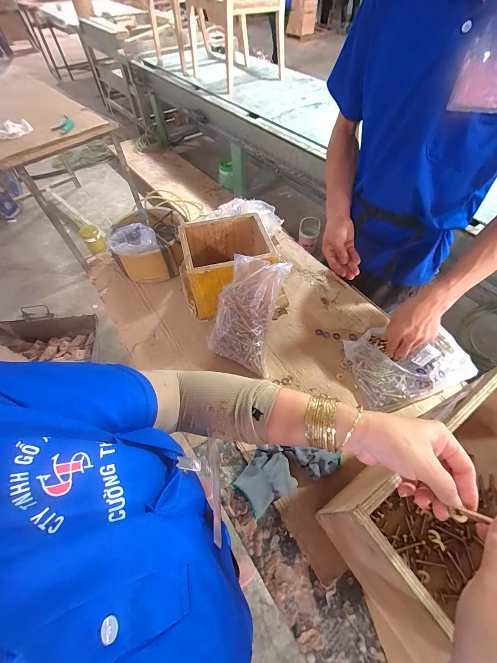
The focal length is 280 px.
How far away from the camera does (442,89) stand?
483 millimetres

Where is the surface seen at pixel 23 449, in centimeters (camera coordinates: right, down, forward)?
(-14.3, 7.5, 17.6)

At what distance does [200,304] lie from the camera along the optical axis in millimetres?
702

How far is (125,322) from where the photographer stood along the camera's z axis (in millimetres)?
758

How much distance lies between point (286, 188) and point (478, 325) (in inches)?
75.83

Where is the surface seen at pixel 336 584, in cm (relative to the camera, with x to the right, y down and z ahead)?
(14.1, 40.8, 44.7)

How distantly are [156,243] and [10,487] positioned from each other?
695 millimetres

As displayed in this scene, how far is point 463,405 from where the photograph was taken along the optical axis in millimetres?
370

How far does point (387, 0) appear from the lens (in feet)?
1.742

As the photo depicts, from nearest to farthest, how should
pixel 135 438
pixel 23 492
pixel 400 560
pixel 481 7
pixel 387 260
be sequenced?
pixel 23 492 < pixel 135 438 < pixel 400 560 < pixel 481 7 < pixel 387 260

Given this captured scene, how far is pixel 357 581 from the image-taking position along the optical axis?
0.445m

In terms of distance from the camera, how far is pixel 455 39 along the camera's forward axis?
45.0cm

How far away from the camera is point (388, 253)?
0.725m

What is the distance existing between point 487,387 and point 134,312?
773 mm

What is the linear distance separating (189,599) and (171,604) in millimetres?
17

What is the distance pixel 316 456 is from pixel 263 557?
18.7 cm

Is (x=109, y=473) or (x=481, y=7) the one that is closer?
(x=109, y=473)

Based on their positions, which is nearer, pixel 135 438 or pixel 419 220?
pixel 135 438

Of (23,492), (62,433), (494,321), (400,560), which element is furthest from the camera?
(494,321)

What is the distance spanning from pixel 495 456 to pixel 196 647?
56.9 centimetres

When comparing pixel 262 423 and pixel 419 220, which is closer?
pixel 262 423

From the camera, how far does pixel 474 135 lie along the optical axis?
1.595ft

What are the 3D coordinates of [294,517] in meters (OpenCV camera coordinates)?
(0.084, 0.336, 0.499)
